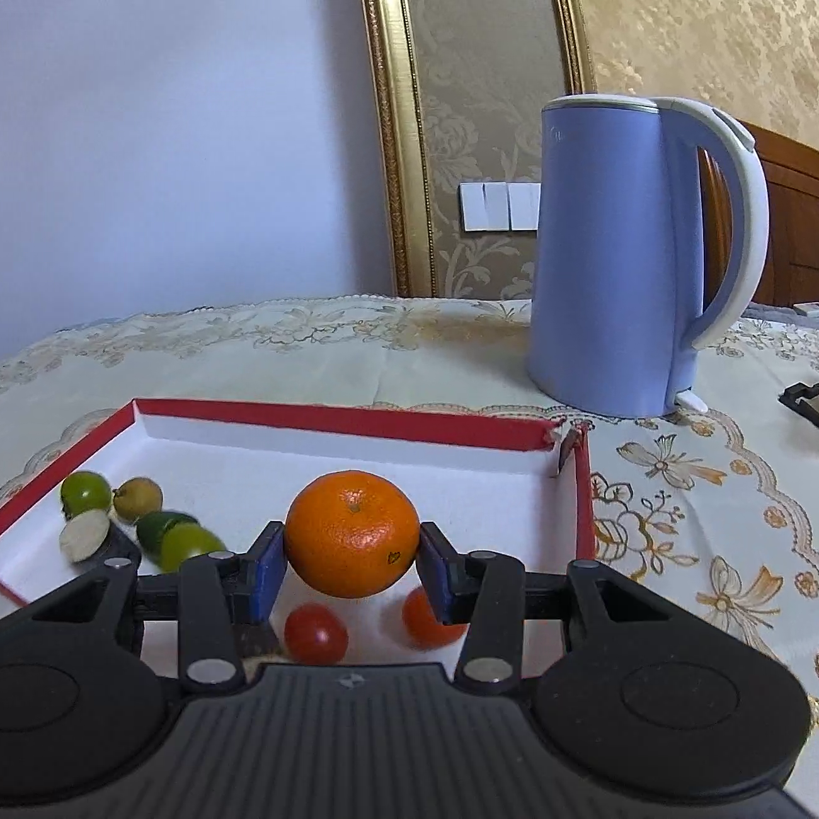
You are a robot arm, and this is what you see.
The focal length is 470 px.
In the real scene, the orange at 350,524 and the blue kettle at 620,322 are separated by 26 cm, point to point.
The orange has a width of 4 cm.
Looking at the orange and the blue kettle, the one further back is the blue kettle.
